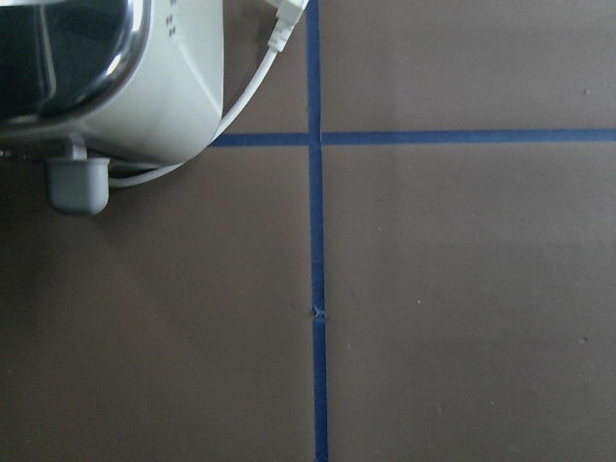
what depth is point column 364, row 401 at Approximately 34.6 cm
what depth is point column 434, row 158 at Approximately 33.8 cm
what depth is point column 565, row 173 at Approximately 34.0 cm
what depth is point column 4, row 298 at Approximately 33.6 cm
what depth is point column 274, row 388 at Approximately 34.4 cm
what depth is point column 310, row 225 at Approximately 33.9 cm
